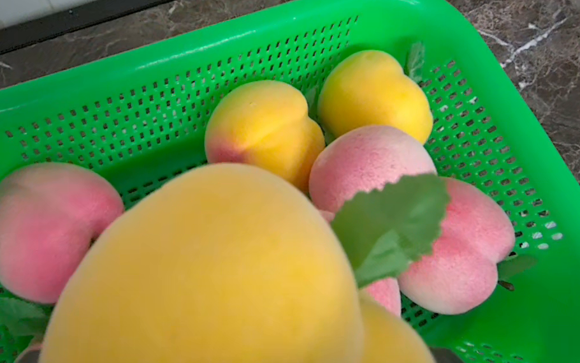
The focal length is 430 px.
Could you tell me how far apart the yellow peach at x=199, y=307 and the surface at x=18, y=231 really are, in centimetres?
20.0
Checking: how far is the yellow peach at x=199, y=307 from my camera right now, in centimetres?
6.7
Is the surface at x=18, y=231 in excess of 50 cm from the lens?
no
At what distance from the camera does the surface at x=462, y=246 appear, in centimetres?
28.5
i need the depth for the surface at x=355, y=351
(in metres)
0.077
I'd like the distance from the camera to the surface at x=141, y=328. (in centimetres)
6.6
